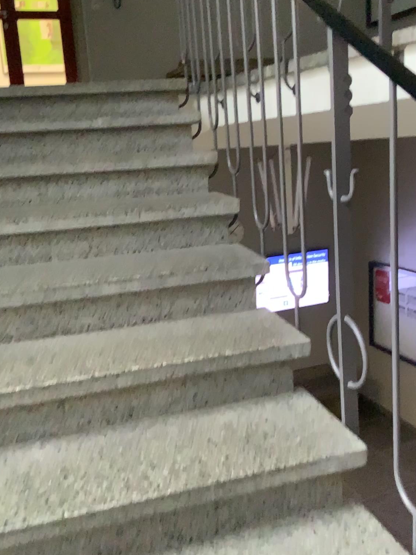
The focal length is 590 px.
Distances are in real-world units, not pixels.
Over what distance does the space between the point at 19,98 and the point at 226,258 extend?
1.48 meters

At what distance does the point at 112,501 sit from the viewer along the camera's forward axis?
1199 millimetres

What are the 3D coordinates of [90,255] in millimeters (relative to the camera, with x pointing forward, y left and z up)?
(1889, 377, 71)

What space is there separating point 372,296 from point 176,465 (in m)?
0.57

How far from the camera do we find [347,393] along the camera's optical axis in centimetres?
142

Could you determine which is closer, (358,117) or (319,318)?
(358,117)

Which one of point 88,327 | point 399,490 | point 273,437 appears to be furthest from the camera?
point 88,327

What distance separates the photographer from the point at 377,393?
1393 mm

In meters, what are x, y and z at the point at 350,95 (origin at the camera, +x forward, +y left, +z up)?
(1.45, -0.35, 0.45)

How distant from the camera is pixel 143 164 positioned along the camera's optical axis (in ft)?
7.63

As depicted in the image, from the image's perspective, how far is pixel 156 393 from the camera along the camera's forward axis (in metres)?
1.53

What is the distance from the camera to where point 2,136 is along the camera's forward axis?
8.02 feet

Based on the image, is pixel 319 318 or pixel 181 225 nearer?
pixel 319 318

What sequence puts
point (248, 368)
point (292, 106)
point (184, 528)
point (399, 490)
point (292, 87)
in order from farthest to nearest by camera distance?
point (292, 106) → point (292, 87) → point (248, 368) → point (184, 528) → point (399, 490)

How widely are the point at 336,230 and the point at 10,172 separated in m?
1.32

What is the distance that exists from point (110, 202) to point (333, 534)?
131 centimetres

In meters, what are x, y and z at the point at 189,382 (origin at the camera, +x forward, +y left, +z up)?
(1.54, 0.05, -0.27)

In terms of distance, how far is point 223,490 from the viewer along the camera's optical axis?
1.27m

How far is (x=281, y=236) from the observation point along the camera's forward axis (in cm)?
175

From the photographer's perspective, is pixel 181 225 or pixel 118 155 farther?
pixel 118 155

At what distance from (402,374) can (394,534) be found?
39cm

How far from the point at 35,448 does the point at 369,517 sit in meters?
0.79

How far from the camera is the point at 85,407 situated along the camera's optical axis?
1488 mm
